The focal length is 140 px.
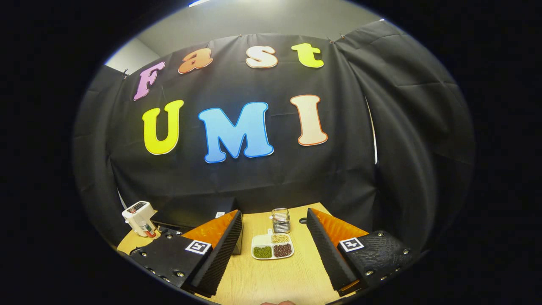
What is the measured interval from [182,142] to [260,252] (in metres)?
0.65

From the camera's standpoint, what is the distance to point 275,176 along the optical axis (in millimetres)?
659

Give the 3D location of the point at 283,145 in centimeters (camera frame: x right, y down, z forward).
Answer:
(5.6, -5.3, 63.9)

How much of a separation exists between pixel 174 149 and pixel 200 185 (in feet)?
0.81

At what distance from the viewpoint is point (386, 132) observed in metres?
0.53

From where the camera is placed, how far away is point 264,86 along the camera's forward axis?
1.903 ft

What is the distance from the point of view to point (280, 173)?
660 millimetres

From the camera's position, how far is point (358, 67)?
542mm

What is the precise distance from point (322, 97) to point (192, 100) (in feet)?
2.20

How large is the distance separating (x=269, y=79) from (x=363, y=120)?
0.59 meters

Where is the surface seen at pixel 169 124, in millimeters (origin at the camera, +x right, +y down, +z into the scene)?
(-526, -180, 531)

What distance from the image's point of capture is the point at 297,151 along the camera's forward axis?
2.144ft

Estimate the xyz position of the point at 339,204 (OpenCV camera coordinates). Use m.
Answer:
(0.416, 0.344, 0.716)

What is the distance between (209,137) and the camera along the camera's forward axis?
22.70 inches

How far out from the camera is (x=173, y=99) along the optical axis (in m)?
0.51

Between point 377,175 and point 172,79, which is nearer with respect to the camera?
point 172,79

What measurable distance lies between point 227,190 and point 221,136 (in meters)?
0.30

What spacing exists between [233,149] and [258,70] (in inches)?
18.77

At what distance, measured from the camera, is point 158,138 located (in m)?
0.53

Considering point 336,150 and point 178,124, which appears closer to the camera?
point 178,124
